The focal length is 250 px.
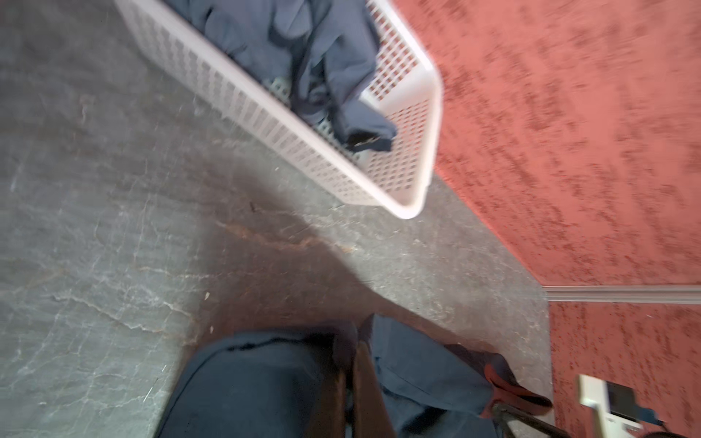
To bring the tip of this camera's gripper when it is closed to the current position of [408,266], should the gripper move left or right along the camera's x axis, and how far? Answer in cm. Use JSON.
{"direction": "right", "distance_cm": 10.2}

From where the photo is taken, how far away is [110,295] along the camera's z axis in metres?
0.194

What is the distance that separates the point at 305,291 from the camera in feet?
0.966

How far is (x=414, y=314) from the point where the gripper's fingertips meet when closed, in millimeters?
338

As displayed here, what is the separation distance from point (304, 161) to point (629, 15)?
0.396 meters

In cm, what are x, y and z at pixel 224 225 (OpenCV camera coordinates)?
(-12.8, 0.8, 25.5)

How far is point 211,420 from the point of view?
184mm

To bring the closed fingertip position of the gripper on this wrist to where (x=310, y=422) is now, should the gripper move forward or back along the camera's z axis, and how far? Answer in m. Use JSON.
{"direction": "back", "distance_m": 0.032}

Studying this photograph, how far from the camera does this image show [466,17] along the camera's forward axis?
1.068 ft

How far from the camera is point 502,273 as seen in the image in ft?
2.035

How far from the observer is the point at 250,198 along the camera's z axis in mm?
276

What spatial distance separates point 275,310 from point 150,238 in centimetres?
13.3

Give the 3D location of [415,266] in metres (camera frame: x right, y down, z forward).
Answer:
(0.117, 0.079, 0.426)

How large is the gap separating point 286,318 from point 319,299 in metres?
0.045

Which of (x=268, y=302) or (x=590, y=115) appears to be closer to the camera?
(x=268, y=302)

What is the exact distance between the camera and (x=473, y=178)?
54.1cm

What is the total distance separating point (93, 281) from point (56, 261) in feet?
0.084

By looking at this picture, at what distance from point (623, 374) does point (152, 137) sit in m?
1.067

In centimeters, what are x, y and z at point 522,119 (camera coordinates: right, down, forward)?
(28.8, -15.1, 40.5)

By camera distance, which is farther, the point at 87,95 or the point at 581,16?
the point at 581,16

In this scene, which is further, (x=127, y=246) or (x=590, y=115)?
(x=590, y=115)

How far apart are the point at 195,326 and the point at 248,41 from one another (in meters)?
0.258

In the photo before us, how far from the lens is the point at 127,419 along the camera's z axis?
18.7cm

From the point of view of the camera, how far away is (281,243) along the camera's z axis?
288 millimetres

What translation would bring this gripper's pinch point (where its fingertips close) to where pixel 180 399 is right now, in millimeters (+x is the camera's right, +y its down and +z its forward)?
(-130, 82, 98)

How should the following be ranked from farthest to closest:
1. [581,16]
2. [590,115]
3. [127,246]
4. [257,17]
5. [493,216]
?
[493,216]
[590,115]
[581,16]
[257,17]
[127,246]

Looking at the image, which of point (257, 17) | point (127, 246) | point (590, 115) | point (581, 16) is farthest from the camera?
point (590, 115)
